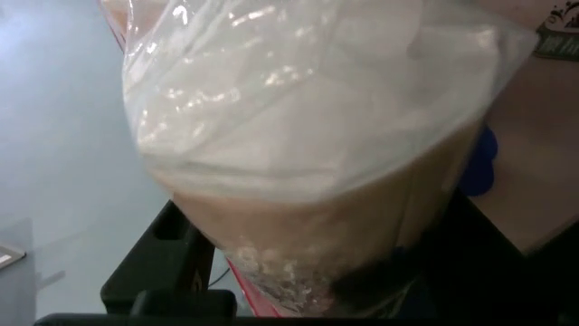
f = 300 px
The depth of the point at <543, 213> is 23.4 centimetres.
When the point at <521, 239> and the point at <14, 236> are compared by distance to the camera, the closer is the point at <521, 239>.
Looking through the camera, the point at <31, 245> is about 108.5 centimetres away.
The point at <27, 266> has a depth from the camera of 105.5 centimetres.
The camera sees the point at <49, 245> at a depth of 107.6 centimetres.
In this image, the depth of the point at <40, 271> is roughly 104.1 centimetres.
